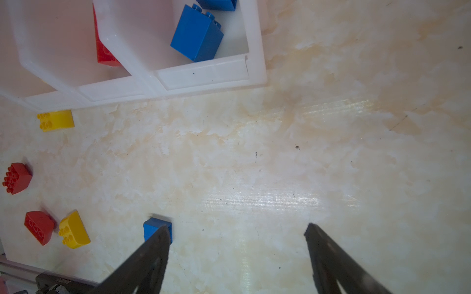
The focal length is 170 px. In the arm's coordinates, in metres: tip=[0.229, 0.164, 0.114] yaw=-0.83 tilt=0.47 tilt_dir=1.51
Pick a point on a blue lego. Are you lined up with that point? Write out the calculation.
Blue lego: at (198, 35)
Where the gripper would land: (265, 174)
Offset right in the image ≈ -0.059 m
Offset up in the image ≈ 0.134 m
Image right, in the arm's axes = (cos(yaw), sin(yaw)) = (cos(-0.83), sin(-0.83)) = (0.675, -0.738)
Image up, in the arm's axes = (-sin(yaw), cos(yaw)) = (0.738, 0.675)
Move = offset right * image right + offset up * image up = -0.059 * (0.675, -0.738) + 0.134 * (0.738, 0.675) = (0.059, 0.134) m
Goal = tip + move = (0.229, 0.164) + (0.059, 0.134) = (0.288, 0.298) m
Length of the move = sqrt(0.059^2 + 0.134^2) = 0.146 m
Lined up (within 0.02 m)? 0.146 >= 0.02, so no
